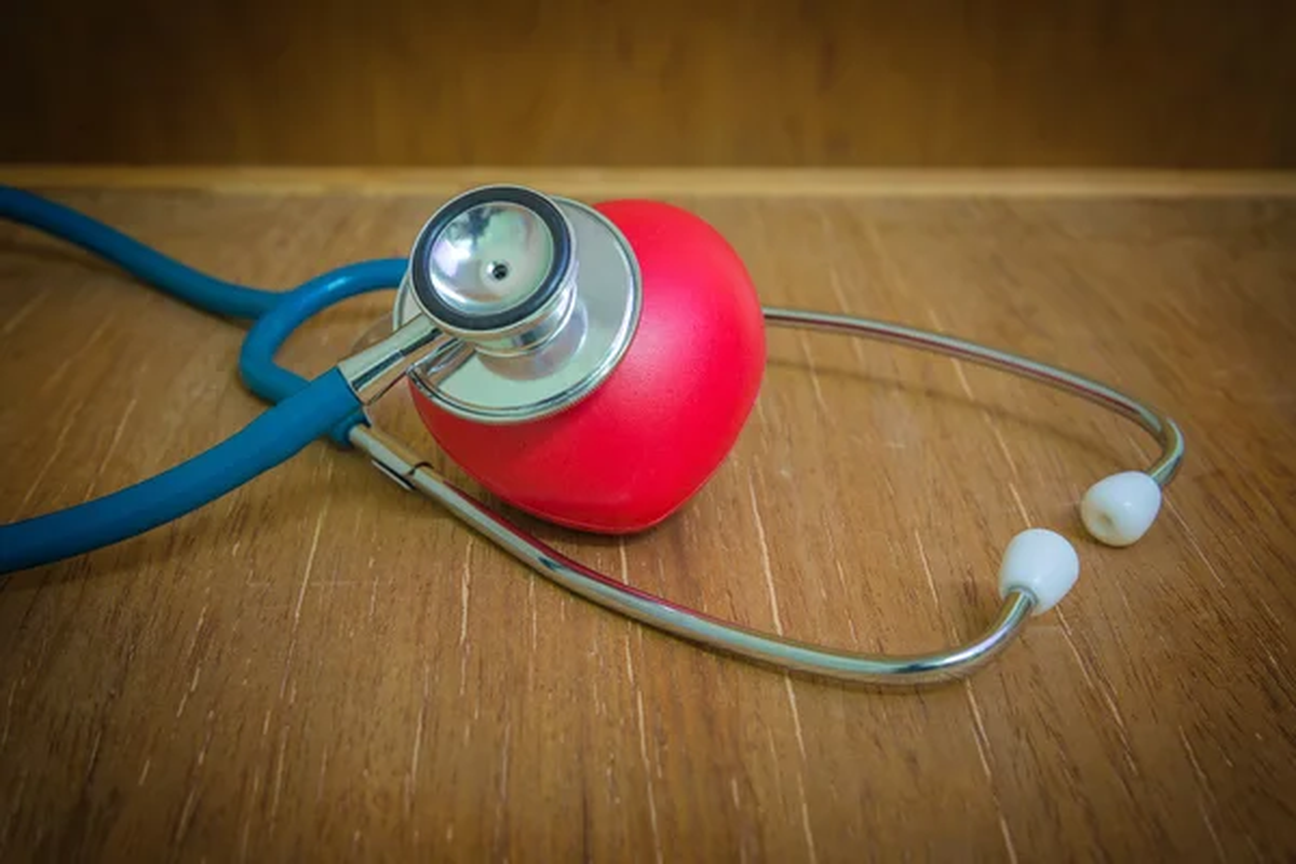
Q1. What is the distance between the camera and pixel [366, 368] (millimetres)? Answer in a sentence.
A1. It's roughly 319 millimeters from the lens.

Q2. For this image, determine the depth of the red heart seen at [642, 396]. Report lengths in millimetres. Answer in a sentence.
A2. I'd estimate 323 millimeters.

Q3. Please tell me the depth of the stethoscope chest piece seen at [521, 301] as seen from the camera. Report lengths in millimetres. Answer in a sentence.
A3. It's roughly 308 millimeters from the lens.

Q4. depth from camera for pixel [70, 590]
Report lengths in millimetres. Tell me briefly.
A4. Estimated at 345 millimeters.

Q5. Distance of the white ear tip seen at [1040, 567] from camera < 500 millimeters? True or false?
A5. true

